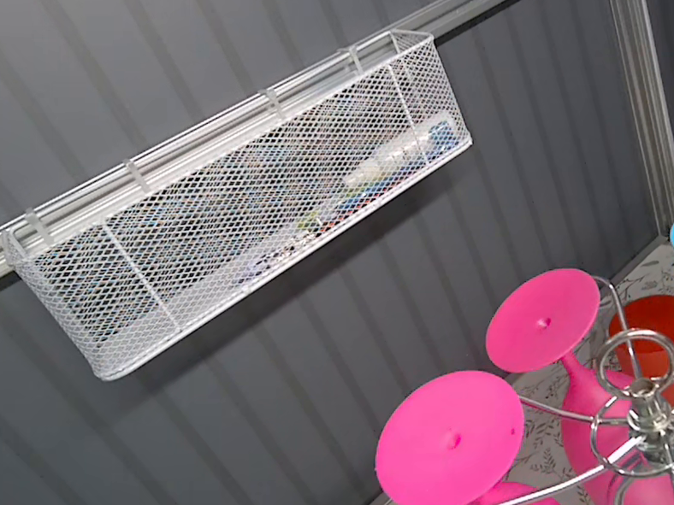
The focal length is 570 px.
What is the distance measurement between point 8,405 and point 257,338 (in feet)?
0.726

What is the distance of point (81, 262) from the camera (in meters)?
0.476

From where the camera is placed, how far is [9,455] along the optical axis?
60.1 cm

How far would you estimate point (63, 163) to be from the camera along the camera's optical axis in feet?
1.891

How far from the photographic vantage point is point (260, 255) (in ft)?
1.741

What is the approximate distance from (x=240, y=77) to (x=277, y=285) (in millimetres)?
206

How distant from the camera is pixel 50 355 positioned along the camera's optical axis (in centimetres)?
59.8

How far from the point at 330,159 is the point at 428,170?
0.332ft

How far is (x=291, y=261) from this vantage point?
1.763ft

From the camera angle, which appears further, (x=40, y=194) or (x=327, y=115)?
(x=40, y=194)

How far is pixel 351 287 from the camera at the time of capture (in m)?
0.706

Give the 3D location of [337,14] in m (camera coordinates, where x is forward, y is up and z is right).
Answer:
(0.641, 0.235, 0.008)

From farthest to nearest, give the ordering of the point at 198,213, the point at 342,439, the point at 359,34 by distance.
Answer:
the point at 342,439, the point at 359,34, the point at 198,213

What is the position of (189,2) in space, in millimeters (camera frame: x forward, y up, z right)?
(587, 213, -125)

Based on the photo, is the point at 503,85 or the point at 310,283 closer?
the point at 310,283

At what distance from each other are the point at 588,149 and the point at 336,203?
0.472 metres

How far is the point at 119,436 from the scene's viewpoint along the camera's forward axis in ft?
2.082
